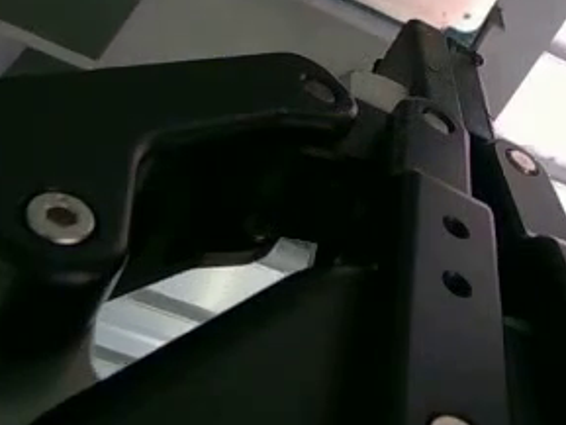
- what depth is the spot at column 4, row 128 at
(Unit: inches)
= 3.2
- What's the range from the camera to the spot at column 130, row 398? (Unit: inches)
= 2.7
- Distance to the spot at column 484, row 36 exceeds distance to the spot at column 167, row 398 by how much? (Unit: inches)
= 5.1
- Estimate the distance between the camera and the spot at column 478, row 369. (Unit: inches)
= 2.9
- Which is nearer to the camera, would you say: the spot at column 44, row 253 or the spot at column 453, row 153?
= spot at column 44, row 253
- How far is the spot at column 44, row 253 to the spot at column 453, row 153? (Unit: inches)
= 2.5
